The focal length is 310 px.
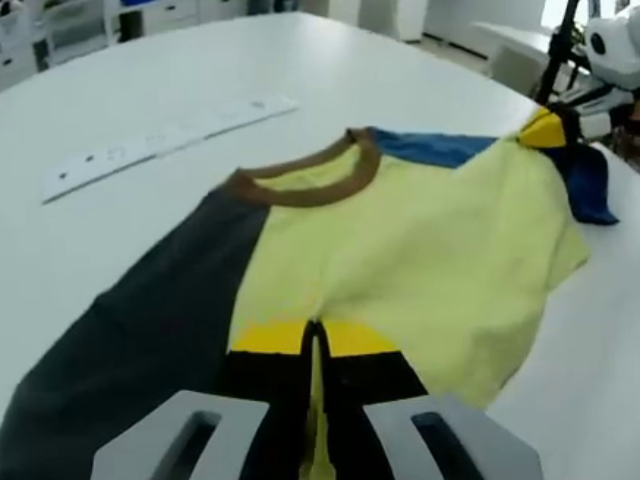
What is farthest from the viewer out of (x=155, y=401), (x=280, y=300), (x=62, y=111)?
(x=62, y=111)

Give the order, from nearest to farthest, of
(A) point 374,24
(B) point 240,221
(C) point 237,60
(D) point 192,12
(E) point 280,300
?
1. (E) point 280,300
2. (B) point 240,221
3. (C) point 237,60
4. (D) point 192,12
5. (A) point 374,24

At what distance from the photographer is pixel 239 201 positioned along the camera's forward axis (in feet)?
0.713

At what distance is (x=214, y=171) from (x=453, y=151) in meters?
0.231

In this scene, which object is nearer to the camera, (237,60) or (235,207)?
(235,207)

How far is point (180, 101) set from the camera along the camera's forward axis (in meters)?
0.323

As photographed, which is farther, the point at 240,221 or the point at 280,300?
the point at 240,221

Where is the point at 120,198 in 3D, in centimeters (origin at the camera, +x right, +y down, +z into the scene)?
(-16.0, -2.8, 21.2)

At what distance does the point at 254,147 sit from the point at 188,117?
10.0 centimetres

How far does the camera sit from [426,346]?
13.7 cm

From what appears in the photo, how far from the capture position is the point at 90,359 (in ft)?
0.420

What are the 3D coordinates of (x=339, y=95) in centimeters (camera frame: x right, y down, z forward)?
(2.4, -17.8, 35.7)

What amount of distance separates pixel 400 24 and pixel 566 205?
13.619ft

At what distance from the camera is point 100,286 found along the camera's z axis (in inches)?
6.35

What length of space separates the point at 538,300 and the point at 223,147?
277mm

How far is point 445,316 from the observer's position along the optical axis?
146 millimetres

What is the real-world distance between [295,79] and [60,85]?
45.4 cm

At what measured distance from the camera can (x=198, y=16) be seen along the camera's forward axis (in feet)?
5.174

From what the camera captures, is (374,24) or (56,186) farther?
(374,24)

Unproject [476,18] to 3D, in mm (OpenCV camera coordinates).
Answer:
(2293, -3034, 3170)

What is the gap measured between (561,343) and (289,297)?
0.607 feet

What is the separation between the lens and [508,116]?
1.249 ft

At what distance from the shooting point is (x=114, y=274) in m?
0.169
